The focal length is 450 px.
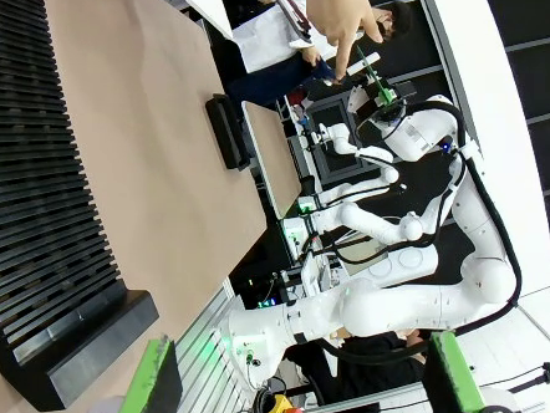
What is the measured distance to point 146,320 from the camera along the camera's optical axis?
1.300ft

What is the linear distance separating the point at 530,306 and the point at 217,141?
4799 mm

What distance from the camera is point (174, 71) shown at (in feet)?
2.779

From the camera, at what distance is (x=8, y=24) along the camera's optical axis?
33.5cm

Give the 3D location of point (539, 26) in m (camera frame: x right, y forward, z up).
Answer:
(3.035, 4.325, 2.132)

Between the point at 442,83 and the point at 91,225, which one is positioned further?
the point at 442,83

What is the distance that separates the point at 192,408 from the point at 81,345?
559mm

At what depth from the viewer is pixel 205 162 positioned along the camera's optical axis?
2.872ft

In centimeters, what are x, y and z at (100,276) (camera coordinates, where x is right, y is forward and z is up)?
(-15.9, 38.5, -6.2)

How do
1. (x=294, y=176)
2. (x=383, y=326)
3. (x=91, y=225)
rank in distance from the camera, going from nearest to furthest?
(x=91, y=225) → (x=383, y=326) → (x=294, y=176)

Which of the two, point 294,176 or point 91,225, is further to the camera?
point 294,176

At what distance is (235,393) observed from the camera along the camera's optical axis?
39.54 inches

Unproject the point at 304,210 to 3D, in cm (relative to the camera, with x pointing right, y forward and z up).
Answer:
(17.3, 267.3, -2.6)

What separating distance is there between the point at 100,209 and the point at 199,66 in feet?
2.170

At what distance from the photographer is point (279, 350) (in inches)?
43.93

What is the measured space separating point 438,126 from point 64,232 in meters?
0.859

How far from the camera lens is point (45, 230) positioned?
1.087 feet

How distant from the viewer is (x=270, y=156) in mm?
2377

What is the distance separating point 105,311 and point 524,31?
17.854ft

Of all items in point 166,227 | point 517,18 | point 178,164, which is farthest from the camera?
point 517,18

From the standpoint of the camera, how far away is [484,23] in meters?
4.305

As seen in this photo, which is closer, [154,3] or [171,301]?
[171,301]

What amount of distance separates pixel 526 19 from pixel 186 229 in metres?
5.233
